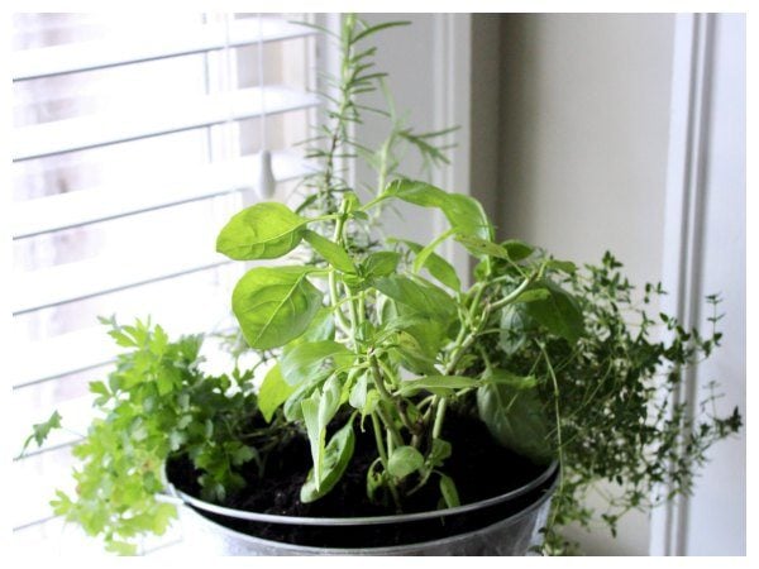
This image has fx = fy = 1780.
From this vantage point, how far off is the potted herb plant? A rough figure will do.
Roughly 1.2 m
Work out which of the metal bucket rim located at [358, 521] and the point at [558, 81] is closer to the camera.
The metal bucket rim located at [358, 521]
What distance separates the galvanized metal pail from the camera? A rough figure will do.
Roughly 1.2 m
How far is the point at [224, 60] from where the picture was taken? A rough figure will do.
Roughly 1.5 m
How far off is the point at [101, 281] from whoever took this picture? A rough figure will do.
Roughly 1.4 m
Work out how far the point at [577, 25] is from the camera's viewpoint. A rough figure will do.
Roughly 1.6 m
